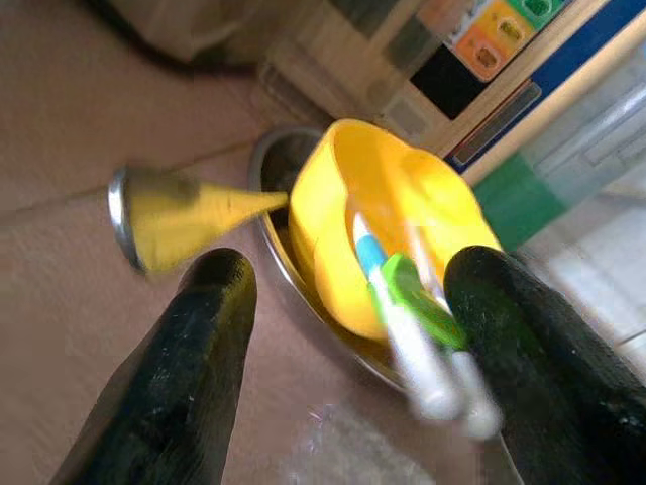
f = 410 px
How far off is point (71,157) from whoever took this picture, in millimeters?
about 150 millimeters
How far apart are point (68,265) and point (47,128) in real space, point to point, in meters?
about 0.061 meters
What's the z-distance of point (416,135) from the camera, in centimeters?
about 30.8 centimeters
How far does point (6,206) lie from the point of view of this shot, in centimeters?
about 12.4 centimeters
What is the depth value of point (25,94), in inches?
about 6.1 inches
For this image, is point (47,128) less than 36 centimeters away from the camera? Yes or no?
yes
